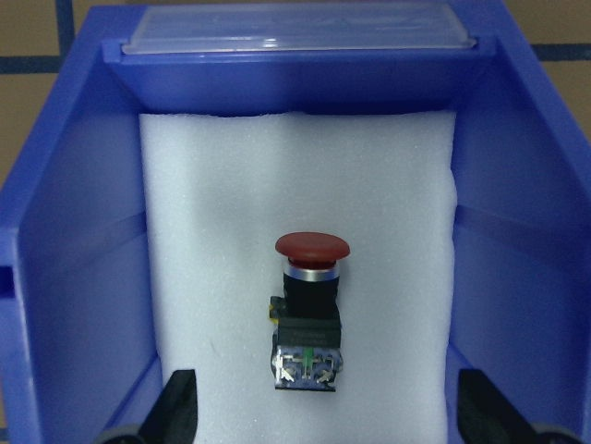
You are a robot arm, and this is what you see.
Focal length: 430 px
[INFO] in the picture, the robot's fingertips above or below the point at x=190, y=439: Above
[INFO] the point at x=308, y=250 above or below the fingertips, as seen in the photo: Above
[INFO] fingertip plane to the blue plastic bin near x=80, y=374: 1.1 cm
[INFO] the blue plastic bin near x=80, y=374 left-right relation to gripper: Left
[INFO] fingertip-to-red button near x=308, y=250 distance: 6.4 cm
